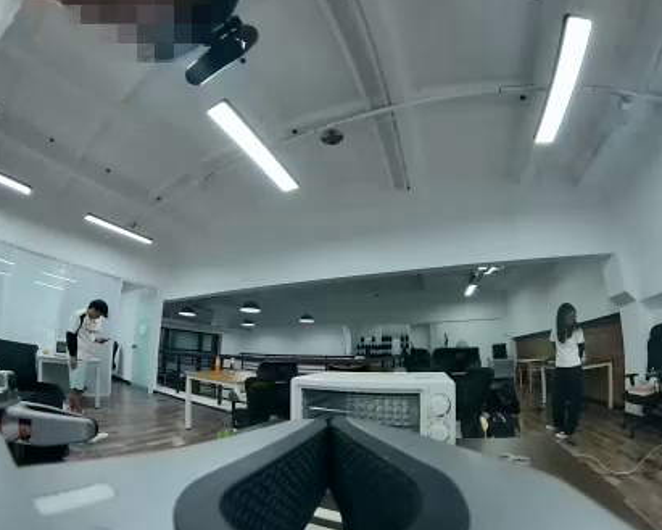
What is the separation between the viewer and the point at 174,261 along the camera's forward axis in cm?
484.2

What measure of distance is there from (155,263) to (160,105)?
3884 mm

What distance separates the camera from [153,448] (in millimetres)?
1760

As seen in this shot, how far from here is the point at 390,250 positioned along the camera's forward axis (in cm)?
314.7

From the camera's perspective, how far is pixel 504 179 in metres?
2.786

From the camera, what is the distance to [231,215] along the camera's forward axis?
4.359 metres

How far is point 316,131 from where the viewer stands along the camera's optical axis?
2.023 m

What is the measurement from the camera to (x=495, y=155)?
2582 millimetres

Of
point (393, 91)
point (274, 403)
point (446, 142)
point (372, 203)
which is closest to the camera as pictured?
point (274, 403)

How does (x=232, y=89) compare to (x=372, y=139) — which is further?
(x=372, y=139)

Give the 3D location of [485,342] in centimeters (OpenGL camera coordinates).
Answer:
(278.4, -131.9, -375.9)

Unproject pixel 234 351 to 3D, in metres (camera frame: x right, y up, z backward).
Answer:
(-2.140, -1.874, -4.888)

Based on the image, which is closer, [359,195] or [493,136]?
[493,136]

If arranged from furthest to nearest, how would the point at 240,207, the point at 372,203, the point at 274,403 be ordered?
1. the point at 240,207
2. the point at 372,203
3. the point at 274,403

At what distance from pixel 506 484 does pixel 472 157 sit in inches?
135.15

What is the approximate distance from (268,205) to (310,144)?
156.0cm

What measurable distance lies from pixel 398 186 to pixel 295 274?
6.365 feet

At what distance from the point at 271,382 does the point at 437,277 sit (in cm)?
363.3

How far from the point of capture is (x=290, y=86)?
2124 mm

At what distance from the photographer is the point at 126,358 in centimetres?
470.6

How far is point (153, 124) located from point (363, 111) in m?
2.468

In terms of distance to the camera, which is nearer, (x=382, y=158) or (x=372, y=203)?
(x=382, y=158)

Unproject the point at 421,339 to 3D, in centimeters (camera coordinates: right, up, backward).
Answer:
(166.9, -133.6, -415.6)
